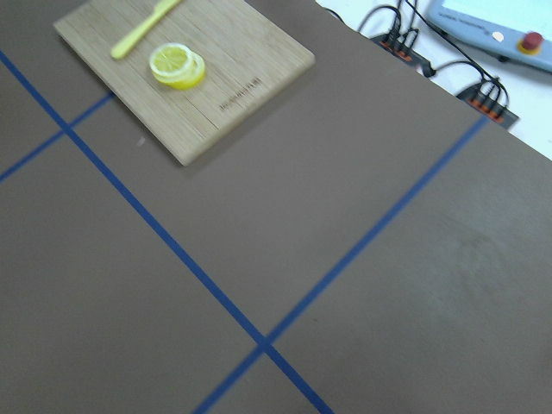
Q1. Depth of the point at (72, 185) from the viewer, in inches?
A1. Approximately 20 inches.

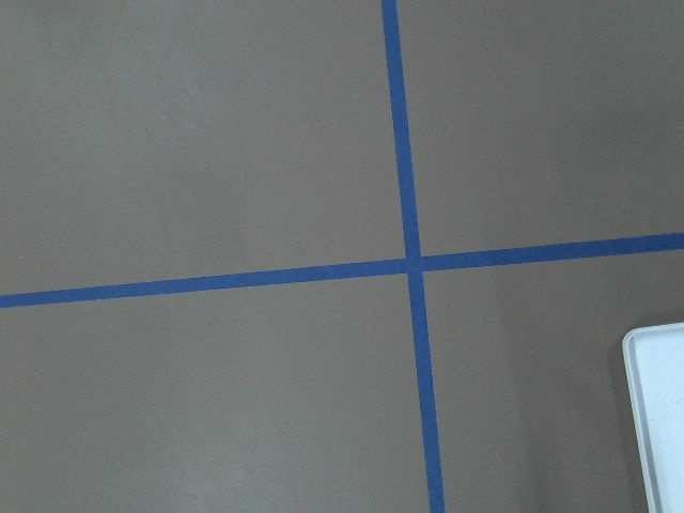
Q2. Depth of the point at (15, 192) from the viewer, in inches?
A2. Approximately 16 inches.

